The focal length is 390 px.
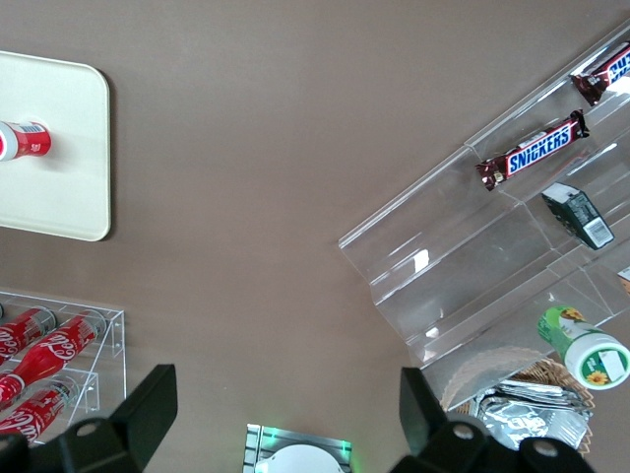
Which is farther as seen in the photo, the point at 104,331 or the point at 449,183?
the point at 104,331

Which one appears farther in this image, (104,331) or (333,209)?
(104,331)

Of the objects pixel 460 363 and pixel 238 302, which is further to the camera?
pixel 238 302

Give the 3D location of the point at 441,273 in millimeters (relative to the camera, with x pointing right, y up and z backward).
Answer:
(185, -61, -600)

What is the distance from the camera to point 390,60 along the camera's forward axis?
0.513 m

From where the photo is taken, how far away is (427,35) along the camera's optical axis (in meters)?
0.502

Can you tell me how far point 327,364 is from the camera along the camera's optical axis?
659 mm

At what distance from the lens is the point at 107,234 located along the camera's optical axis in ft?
2.010

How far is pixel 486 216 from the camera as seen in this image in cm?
56.9

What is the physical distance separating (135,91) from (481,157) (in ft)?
1.593

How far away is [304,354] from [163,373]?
551 millimetres

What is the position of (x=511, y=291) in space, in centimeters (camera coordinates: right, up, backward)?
(29.0, -8.8, -59.7)

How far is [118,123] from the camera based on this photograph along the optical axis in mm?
559

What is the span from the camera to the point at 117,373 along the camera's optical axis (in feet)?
2.284

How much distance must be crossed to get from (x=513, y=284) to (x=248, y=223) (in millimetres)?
413

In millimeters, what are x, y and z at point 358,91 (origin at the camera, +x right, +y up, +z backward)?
(51, 192, -527)

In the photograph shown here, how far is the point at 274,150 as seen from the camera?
1.828 feet

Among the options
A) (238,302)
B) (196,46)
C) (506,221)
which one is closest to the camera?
(196,46)

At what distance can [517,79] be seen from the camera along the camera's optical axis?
1.686ft

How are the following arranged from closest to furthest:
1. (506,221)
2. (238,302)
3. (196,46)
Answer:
(196,46) → (506,221) → (238,302)

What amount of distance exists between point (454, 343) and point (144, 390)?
0.556 metres

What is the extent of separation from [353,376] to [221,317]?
0.244 metres

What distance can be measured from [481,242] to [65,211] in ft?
2.078
